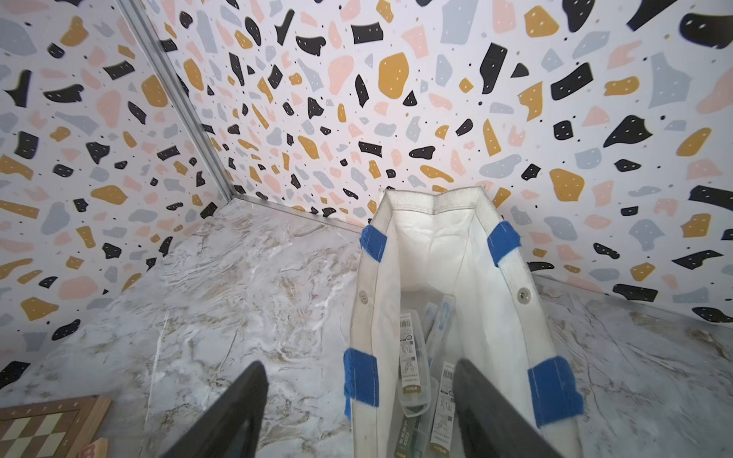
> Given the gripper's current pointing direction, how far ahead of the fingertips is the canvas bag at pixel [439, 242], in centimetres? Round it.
Roughly 28 cm ahead of the tips.
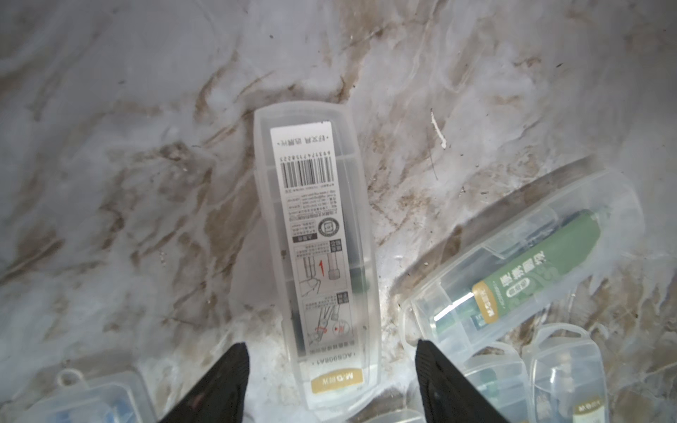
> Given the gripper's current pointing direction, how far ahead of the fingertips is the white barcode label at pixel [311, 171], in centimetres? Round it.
Roughly 4 cm ahead of the tips.
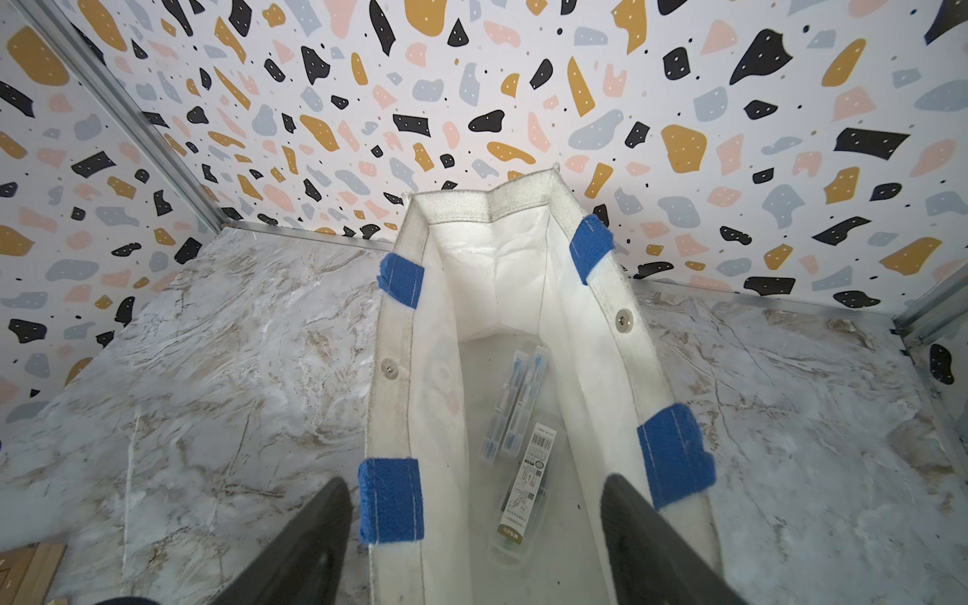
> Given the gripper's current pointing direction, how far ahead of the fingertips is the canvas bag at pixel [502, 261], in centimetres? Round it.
Roughly 27 cm ahead of the tips.
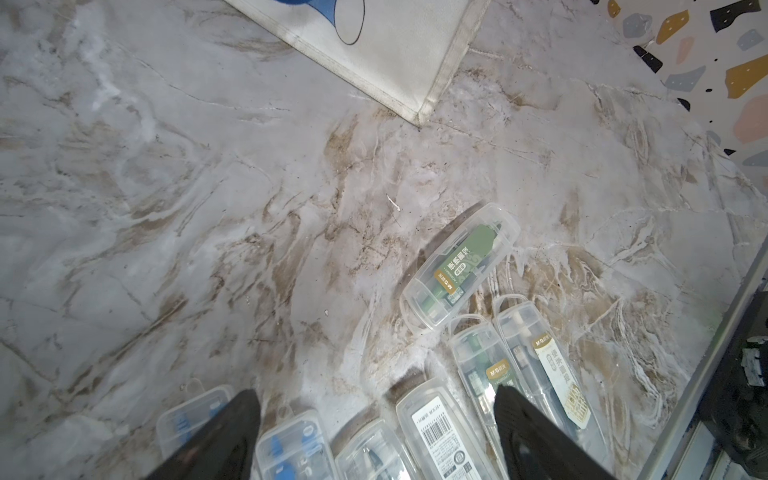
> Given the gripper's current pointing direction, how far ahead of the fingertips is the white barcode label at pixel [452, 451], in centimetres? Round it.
Roughly 5 cm ahead of the tips.
